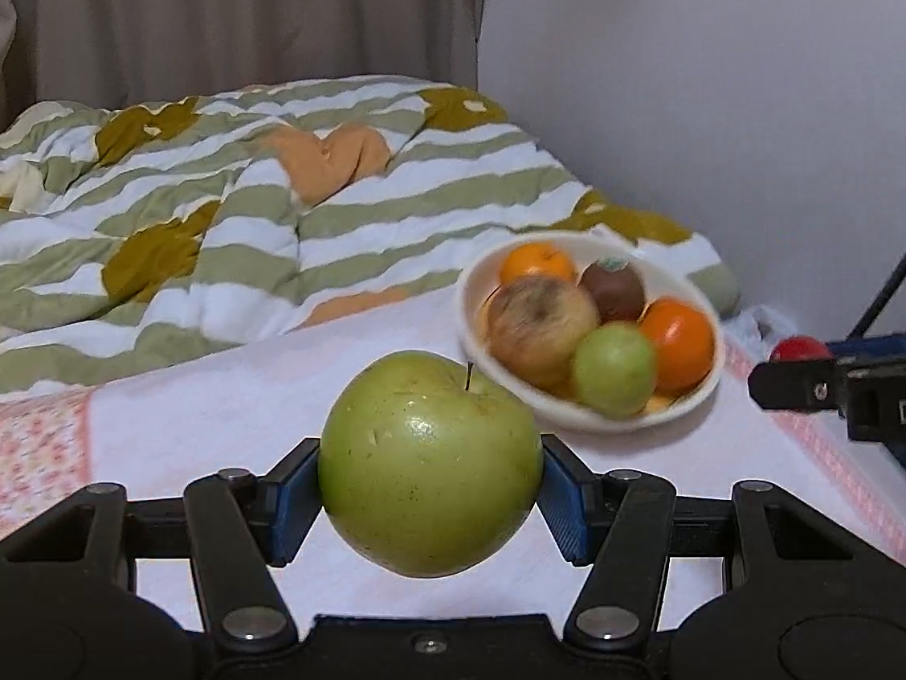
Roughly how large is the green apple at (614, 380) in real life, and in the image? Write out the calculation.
Physical size ≈ 5.6 cm
Edges: (614, 321), (614, 419)
Size in pixels = 419 - 321 = 98 px
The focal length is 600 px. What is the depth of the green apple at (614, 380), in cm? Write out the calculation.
Depth = focal length · physical size / size in pixels = 600 · 5.6 / 98 = 34.3 cm
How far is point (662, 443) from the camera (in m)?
0.368
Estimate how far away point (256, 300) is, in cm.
67.6
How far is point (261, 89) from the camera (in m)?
1.234
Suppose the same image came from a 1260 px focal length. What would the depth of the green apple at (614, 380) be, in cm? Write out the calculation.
Depth = focal length · physical size / size in pixels = 1260 · 5.6 / 98 = 72.0 cm
